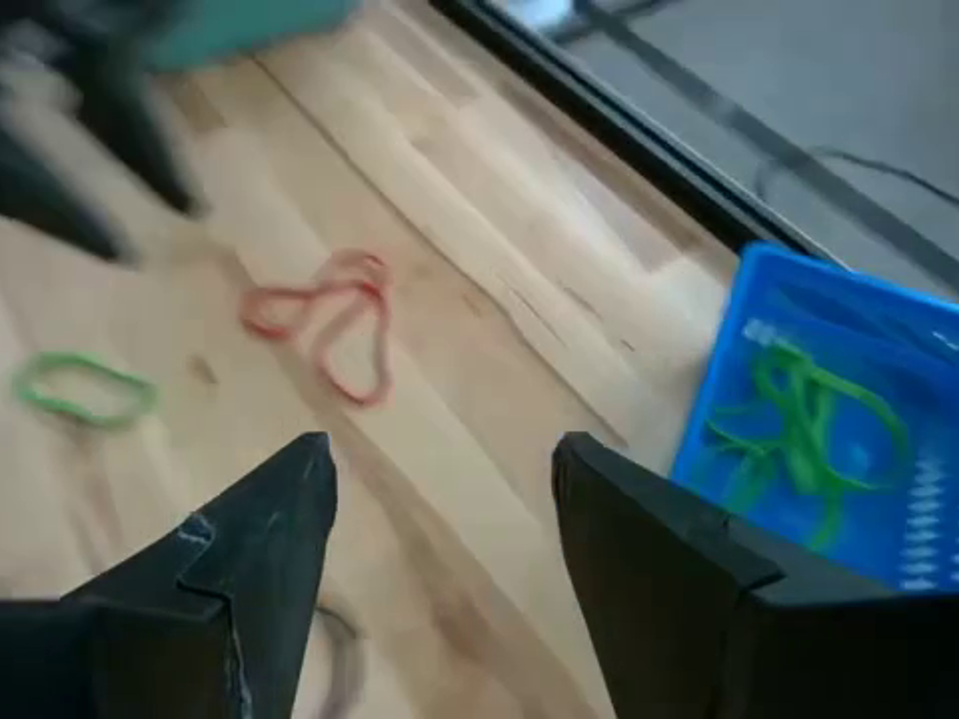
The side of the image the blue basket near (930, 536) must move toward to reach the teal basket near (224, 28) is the left.
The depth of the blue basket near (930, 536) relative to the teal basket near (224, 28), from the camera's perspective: closer.
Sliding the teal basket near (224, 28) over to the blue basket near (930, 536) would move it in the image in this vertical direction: down.
